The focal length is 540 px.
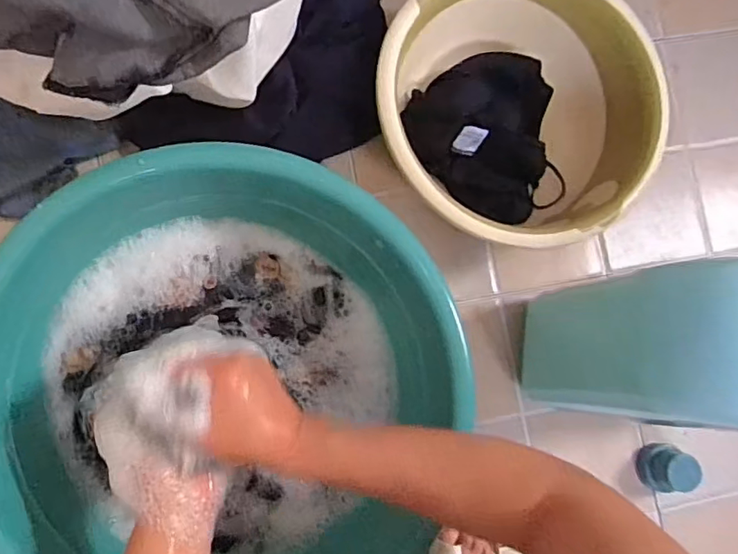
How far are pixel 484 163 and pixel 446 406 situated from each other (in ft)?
1.02

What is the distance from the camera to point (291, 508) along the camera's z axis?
1.750 feet

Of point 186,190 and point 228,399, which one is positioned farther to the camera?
point 186,190

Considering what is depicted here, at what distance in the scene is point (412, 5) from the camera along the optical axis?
0.60m

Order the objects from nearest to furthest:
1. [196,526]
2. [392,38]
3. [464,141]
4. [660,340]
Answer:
[196,526] < [660,340] < [392,38] < [464,141]

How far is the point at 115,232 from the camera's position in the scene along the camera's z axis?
0.50 m

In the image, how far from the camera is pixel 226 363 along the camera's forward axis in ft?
1.19

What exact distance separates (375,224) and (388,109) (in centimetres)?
15.2

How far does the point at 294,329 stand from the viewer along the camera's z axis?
57.1 cm

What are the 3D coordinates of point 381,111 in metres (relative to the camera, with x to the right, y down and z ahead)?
(0.010, -0.168, 0.575)

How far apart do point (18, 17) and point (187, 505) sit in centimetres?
33.2

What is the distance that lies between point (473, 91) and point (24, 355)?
0.57 meters

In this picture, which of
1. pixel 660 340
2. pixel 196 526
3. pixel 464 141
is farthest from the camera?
pixel 464 141

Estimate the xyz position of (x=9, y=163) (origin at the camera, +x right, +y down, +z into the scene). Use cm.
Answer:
(-40.4, -12.5, 58.1)

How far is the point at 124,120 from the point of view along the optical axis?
618mm

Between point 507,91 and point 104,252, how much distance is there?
1.645ft

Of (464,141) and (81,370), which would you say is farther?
(464,141)

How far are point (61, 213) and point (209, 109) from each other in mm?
237

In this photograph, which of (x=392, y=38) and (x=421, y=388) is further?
(x=392, y=38)

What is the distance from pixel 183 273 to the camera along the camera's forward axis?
519 mm

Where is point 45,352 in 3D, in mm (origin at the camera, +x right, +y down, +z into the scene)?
(-309, 73, 484)

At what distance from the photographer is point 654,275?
47.2 centimetres

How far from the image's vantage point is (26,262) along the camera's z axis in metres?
0.43
